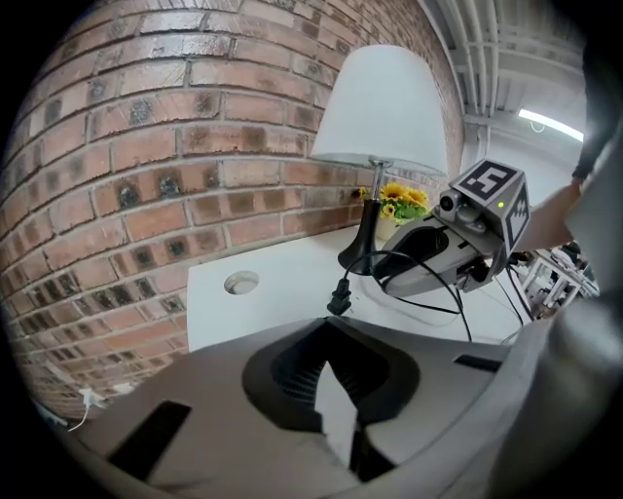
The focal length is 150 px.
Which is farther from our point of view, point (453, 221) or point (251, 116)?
point (251, 116)

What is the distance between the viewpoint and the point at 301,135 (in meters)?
0.267

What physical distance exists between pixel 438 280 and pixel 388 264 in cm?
5.6

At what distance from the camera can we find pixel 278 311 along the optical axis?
0.603ft

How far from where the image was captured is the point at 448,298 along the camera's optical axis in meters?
0.212

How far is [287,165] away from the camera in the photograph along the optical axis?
280mm

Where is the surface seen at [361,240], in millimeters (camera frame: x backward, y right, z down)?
(-275, 77, -10)

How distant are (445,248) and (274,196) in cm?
30.0

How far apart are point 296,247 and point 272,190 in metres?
0.138

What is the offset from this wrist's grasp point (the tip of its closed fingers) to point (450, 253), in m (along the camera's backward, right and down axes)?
(-0.006, 0.118, -0.045)

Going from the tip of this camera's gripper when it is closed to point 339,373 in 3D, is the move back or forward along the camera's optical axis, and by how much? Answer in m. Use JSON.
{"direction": "back", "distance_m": 0.025}

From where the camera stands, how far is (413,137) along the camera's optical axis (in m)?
0.115

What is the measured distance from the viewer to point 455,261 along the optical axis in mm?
109

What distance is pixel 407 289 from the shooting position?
130mm

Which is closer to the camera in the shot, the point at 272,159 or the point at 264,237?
the point at 272,159

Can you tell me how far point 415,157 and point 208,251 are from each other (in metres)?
0.355

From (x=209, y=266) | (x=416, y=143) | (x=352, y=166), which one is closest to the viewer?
(x=416, y=143)

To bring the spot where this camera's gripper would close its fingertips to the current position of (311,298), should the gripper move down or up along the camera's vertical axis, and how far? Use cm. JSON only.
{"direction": "down", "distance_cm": 2.6}

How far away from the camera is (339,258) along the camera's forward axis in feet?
1.001

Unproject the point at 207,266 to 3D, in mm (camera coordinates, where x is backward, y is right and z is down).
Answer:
(-241, -218, 41)

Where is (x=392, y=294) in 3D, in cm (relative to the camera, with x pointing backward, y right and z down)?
(-13.9, 7.4, 5.1)

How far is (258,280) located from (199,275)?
0.372 ft

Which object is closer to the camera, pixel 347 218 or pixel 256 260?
pixel 256 260

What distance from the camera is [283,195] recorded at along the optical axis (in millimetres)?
305

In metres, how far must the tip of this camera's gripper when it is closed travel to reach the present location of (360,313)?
0.103

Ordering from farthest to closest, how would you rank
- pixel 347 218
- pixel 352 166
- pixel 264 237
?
pixel 347 218, pixel 352 166, pixel 264 237

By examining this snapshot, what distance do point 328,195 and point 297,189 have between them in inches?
3.87
